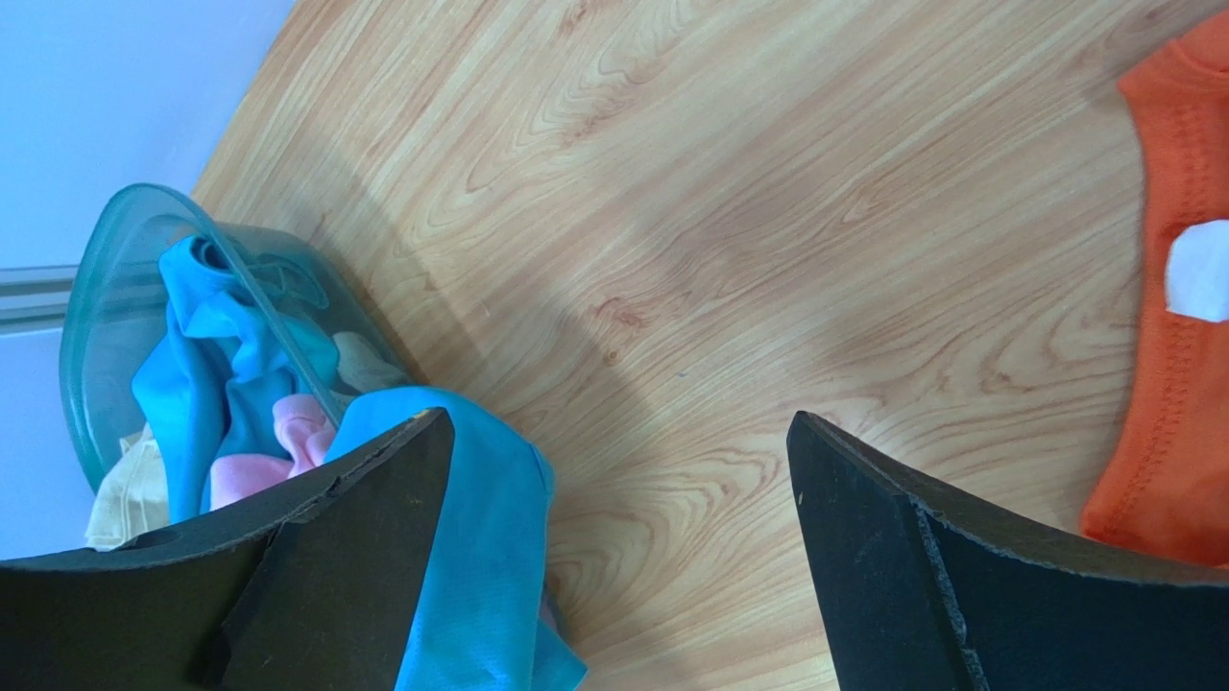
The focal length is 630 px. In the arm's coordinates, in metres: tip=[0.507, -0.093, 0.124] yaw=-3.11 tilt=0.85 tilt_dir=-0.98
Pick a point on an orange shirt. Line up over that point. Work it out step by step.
Orange shirt: pixel (1172, 361)
Spot straight below the gripper: (766, 359)
Offset right in the image: about 0.119 m
Offset up in the image: about 0.012 m
Image right, in the arm's axes = (cos(yaw), sin(yaw)) = (cos(-3.11), sin(-3.11)) = (-1.000, -0.032)
Image up, in the arm's axes = (-sin(yaw), cos(yaw)) = (0.032, -1.000)
Move = offset right * image right + offset up * image up = 0.119 * (-1.000, -0.032) + 0.012 * (0.032, -1.000) = (-0.119, -0.016) m
Target = tip + move = (0.507, -0.093) + (-0.119, -0.016) = (0.388, -0.109) m
Distance to move = sqrt((-0.119)^2 + (-0.016)^2) = 0.120 m
Lined up already (within 0.02 m)? 0.120 >= 0.02, so no
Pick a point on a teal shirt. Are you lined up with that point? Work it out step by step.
Teal shirt: pixel (484, 548)
Spot straight below the gripper: (766, 359)
Offset right in the image: about -0.057 m
Offset up in the image: about -0.051 m
Image right, in the arm's axes = (cos(yaw), sin(yaw)) = (cos(-3.11), sin(-3.11)) = (-1.000, -0.032)
Image up, in the arm's axes = (-sin(yaw), cos(yaw)) = (0.032, -1.000)
Move = offset right * image right + offset up * image up = -0.057 * (-1.000, -0.032) + (-0.051) * (0.032, -1.000) = (0.055, 0.053) m
Target = tip + move = (0.507, -0.093) + (0.055, 0.053) = (0.562, -0.040) m
Distance to move = sqrt(0.055^2 + 0.053^2) = 0.076 m
Lined up (within 0.02 m)? 0.076 >= 0.02, so no
